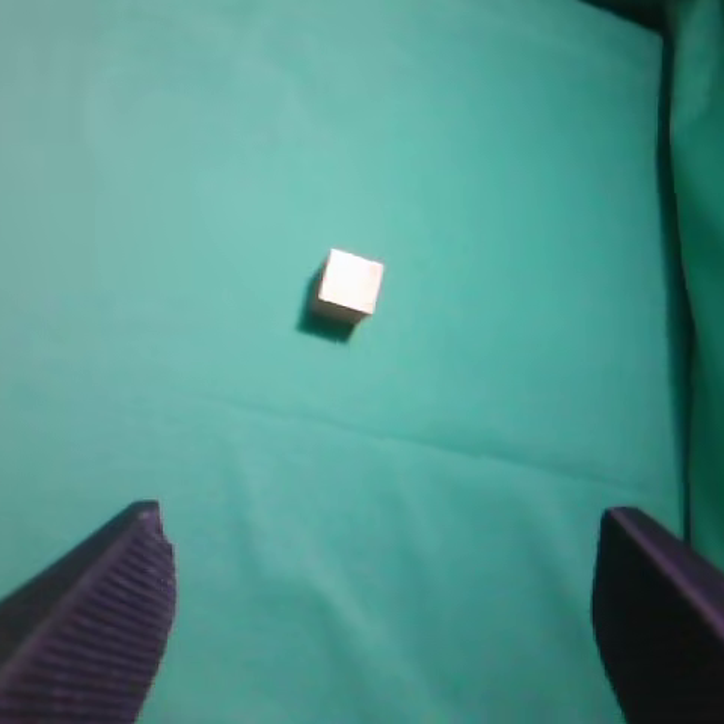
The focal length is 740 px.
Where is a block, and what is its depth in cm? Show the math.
Position in the image: (346, 297)
Edge pixels: (339, 319), (359, 256)
Apparent size = sqrt((359 - 339)^2 + (319 - 256)^2) = 66 px
True size: about 3.7 cm
Depth = focal length * true size / apparent size = 740 * 3.7 / 66 = 41.5 cm
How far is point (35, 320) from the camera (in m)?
0.37
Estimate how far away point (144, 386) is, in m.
0.38
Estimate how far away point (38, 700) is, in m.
0.08
